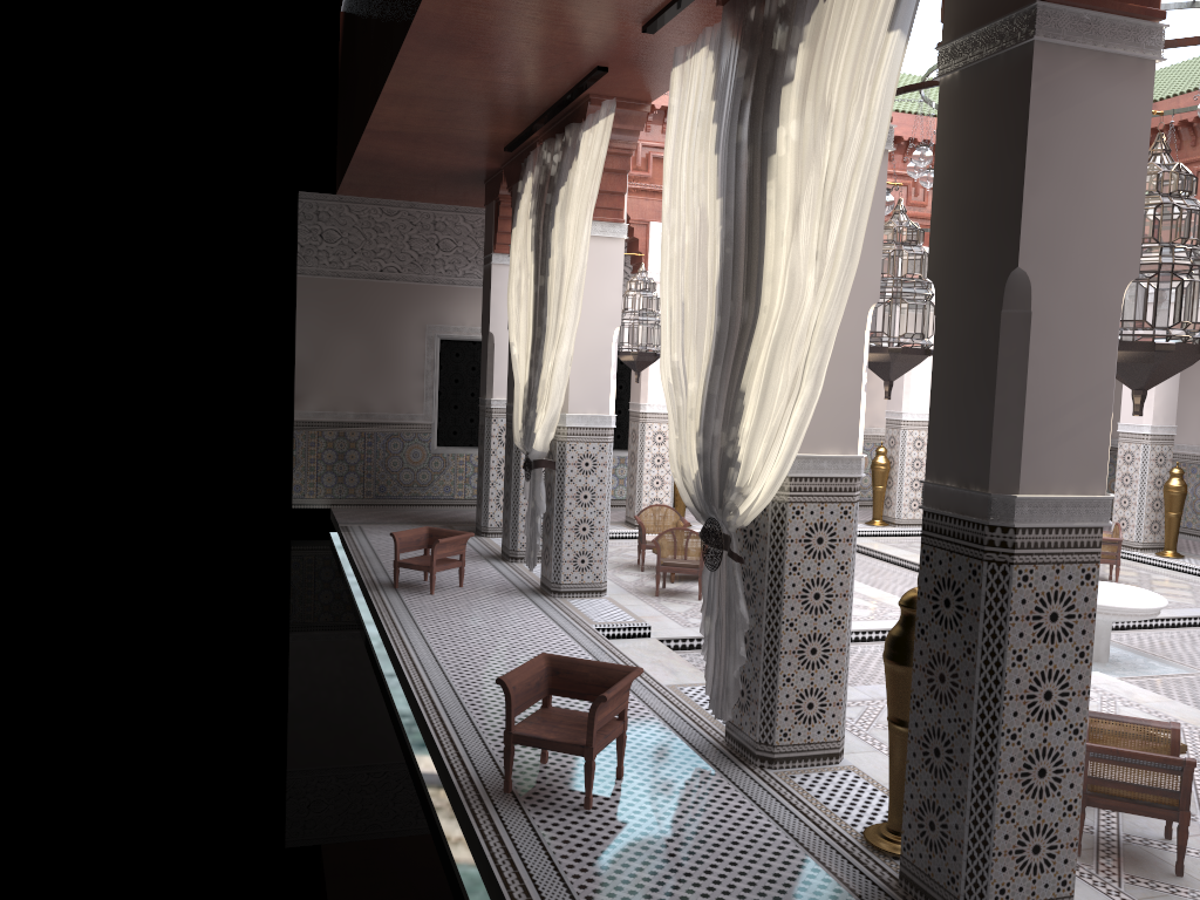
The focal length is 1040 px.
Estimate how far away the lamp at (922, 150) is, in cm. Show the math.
Opposite edges: (924, 91), (921, 185)
Physical span: about 38.4 cm
Apparent span = sqrt((924 - 921)^2 + (185 - 91)^2) = 94 px
Depth = focal length * physical span / apparent span = 1040 * 38.4 / 94 = 424.9 cm
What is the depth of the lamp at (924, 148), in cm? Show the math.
Opposite edges: (935, 64), (917, 179)
Physical span: about 45.1 cm
Apparent span = sqrt((935 - 917)^2 + (179 - 64)^2) = 116 px
Depth = focal length * physical span / apparent span = 1040 * 45.1 / 116 = 404.3 cm
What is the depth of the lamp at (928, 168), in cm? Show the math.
Opposite edges: (935, 103), (923, 187)
Physical span: about 36.4 cm
Apparent span = sqrt((935 - 923)^2 + (187 - 103)^2) = 85 px
Depth = focal length * physical span / apparent span = 1040 * 36.4 / 85 = 445.4 cm
